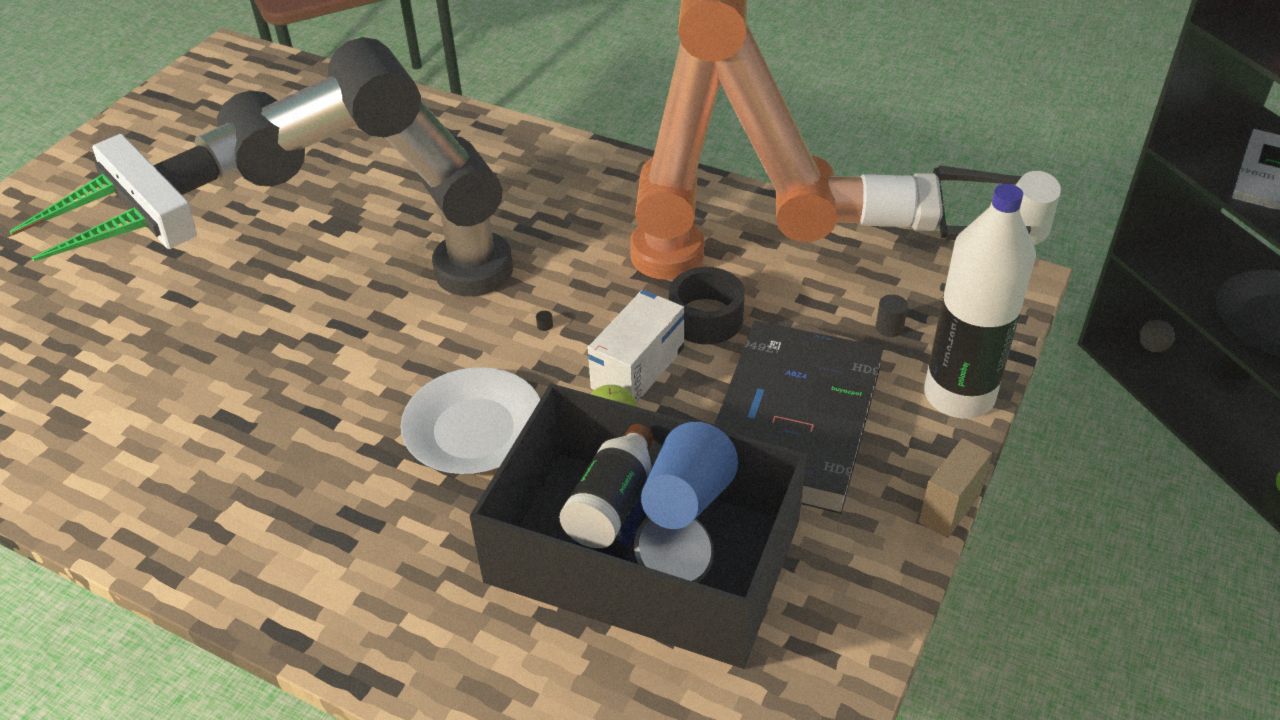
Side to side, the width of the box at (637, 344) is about 9 centimeters.
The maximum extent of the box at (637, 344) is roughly 14 centimeters.
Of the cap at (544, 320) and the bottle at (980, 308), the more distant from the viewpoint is the cap.
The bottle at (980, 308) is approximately 8 centimeters in width.
